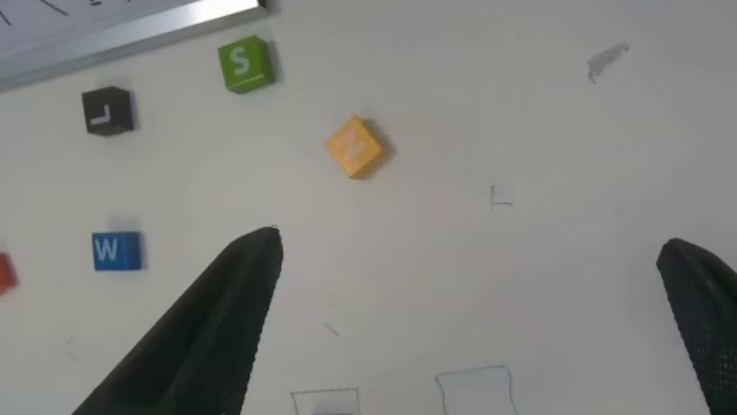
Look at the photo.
Input: If one person said the block at x=105, y=102 is left of the green square and another said the green square is left of the block at x=105, y=102, which claim would be wrong, the first claim or the second claim?
[A] the first claim [B] the second claim
Output: B
Input: If the photo were rotated 180 degrees, which side of the green square would the block at x=105, y=102 be on, right or left?
[A] left [B] right
Output: B
